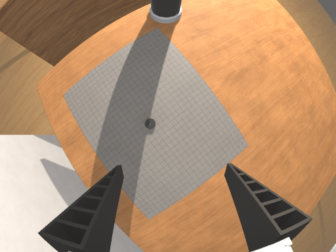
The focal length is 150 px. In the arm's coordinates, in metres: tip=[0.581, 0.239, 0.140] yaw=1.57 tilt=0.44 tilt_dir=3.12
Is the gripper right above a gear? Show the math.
Gear: pixel (151, 125)
Going straight down, the gripper lands at: (167, 147)
Offset right in the picture ≈ -0.032 m
Offset up in the picture ≈ 0.048 m
Picture right, in the arm's axes = (cos(yaw), sin(yaw)) = (cos(1.57), sin(1.57)) = (0.001, 1.000)
Picture up, in the arm's axes = (-sin(yaw), cos(yaw)) = (-1.000, 0.001)
Move = offset right · picture right + offset up · picture up = -0.032 · (0.001, 1.000) + 0.048 · (-1.000, 0.001) = (-0.048, -0.032) m
Target = tip + move = (0.581, 0.239) + (-0.048, -0.032) = (0.533, 0.207) m
Distance to move = √((-0.048)² + (-0.032)²) = 0.058 m
Lined up (within 0.02 m)? 0.058 ≥ 0.02, so no
